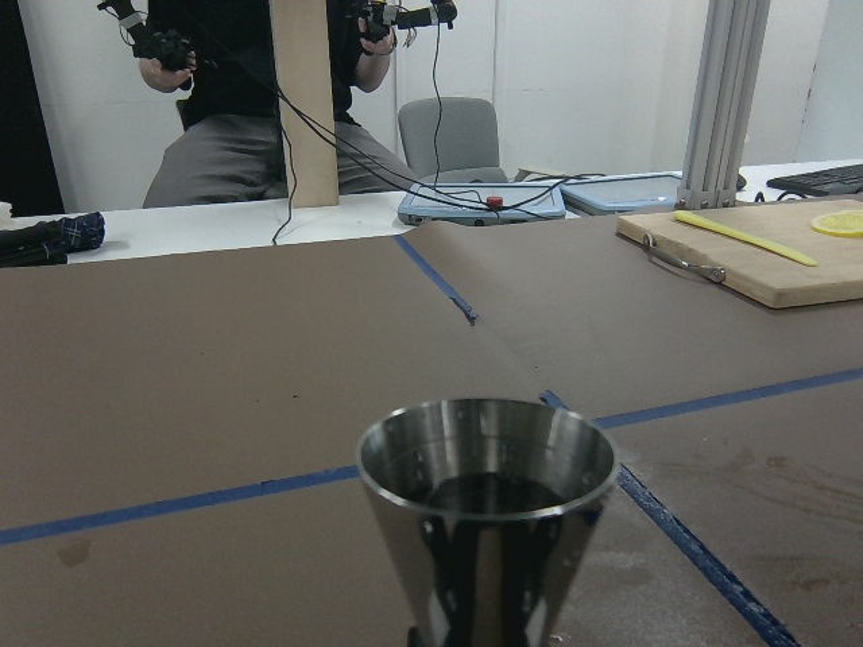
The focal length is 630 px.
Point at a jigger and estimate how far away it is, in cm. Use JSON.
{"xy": [487, 491], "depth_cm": 14.4}
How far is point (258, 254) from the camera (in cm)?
63.8
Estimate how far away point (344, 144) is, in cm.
147.7
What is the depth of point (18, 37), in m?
1.917
